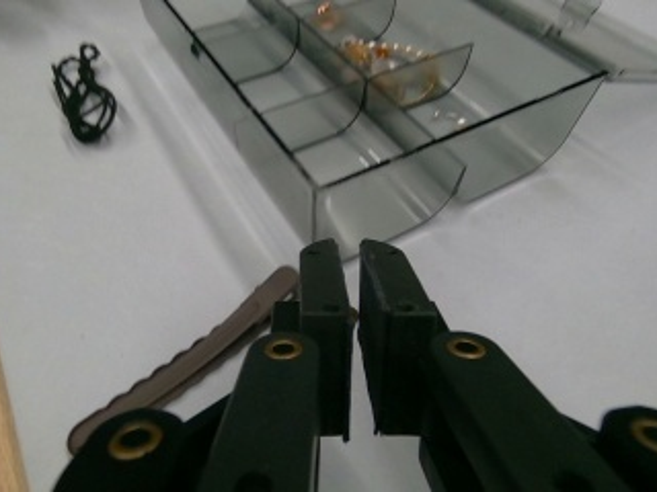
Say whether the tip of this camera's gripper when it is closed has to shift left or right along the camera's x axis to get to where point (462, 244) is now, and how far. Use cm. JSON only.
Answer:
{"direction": "right", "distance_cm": 4.6}

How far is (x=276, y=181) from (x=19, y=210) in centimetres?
10.3

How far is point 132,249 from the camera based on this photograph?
160mm

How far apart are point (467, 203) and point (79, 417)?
0.506 feet

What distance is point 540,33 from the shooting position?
6.96 inches

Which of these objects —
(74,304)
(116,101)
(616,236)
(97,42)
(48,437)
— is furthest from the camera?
(97,42)

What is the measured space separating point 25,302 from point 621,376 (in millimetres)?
194

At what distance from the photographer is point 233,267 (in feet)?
0.518

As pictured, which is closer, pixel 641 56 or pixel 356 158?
pixel 356 158

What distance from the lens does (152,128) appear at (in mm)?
200

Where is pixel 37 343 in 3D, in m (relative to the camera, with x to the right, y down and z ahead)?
(-0.092, 0.031, 0.137)

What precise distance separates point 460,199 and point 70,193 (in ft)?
0.507

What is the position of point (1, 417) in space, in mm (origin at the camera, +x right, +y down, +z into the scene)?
(-94, 49, 123)

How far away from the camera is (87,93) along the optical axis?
208 mm

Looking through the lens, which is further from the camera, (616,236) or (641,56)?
(641,56)

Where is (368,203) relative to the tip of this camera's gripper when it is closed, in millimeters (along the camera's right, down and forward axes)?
(8, -19, 26)

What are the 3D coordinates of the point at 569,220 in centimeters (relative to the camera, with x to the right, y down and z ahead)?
(9.5, -1.0, 18.0)

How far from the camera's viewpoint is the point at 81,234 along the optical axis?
16.3cm

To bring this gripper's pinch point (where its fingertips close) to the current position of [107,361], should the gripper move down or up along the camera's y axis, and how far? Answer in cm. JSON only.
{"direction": "down", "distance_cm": 2.9}

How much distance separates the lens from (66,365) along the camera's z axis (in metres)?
0.133

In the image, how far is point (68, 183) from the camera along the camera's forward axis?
0.178 m

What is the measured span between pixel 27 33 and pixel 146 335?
0.213 m

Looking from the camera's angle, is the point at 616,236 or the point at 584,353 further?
the point at 616,236

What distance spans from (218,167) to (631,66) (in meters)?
0.230

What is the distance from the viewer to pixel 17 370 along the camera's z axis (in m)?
0.131

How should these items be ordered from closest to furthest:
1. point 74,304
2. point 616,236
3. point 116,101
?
1. point 74,304
2. point 616,236
3. point 116,101

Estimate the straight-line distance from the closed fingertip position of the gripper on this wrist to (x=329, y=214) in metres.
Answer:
0.024
